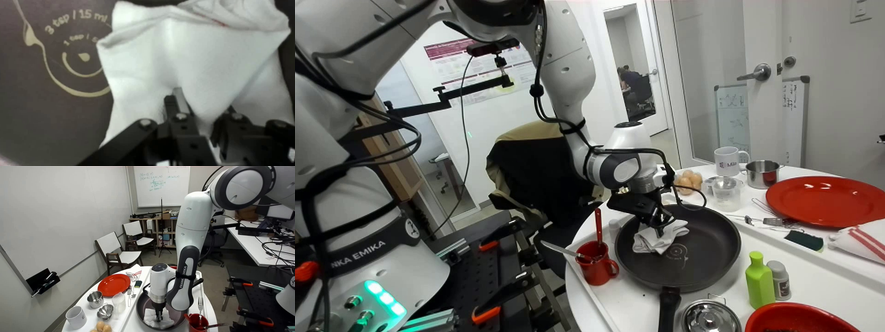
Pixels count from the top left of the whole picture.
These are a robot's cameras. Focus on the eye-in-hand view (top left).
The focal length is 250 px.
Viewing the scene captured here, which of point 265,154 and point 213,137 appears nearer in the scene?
point 265,154

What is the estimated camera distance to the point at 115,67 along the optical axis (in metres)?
0.159

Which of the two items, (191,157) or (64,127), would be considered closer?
(191,157)

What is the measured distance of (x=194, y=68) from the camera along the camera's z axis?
14.9 cm

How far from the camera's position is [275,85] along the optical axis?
0.519ft

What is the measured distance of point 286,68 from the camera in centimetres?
15.4

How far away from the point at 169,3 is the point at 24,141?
148 mm

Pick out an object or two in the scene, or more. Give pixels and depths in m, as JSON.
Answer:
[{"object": "white towel", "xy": [140, 67], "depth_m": 0.159}]

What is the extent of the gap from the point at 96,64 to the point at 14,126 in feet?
0.264

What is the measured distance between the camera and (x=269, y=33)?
0.475 feet

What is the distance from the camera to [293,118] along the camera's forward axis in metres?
0.158

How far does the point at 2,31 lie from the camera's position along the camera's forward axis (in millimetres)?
159

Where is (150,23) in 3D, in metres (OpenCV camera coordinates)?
(0.001, -0.037, 0.154)

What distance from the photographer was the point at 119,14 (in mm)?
152

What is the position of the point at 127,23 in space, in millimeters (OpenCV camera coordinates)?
(-13, -37, 156)

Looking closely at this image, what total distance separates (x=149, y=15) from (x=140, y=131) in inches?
3.01

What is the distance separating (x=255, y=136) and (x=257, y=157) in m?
0.015

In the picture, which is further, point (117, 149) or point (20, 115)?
point (20, 115)
